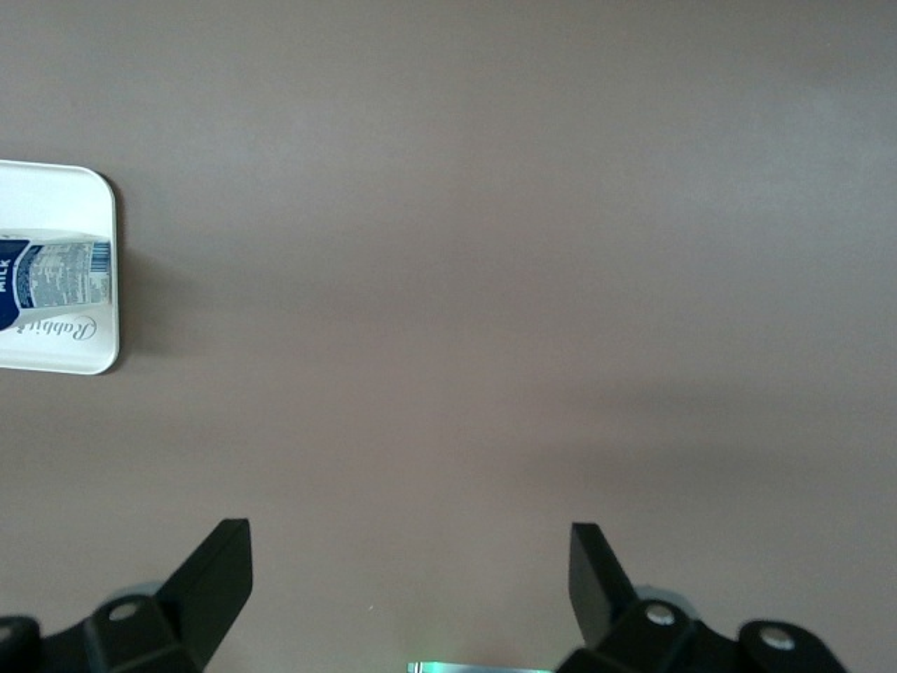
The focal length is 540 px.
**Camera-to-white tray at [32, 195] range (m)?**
0.560

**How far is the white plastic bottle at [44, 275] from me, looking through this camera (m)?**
0.496

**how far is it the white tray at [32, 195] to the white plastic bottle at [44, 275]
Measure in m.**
0.127

